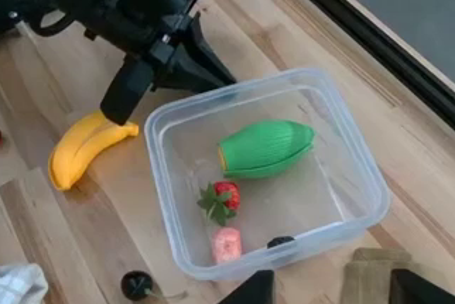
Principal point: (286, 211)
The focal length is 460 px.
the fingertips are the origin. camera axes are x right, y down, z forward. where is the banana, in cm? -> -20.4, -9.4, 33.5
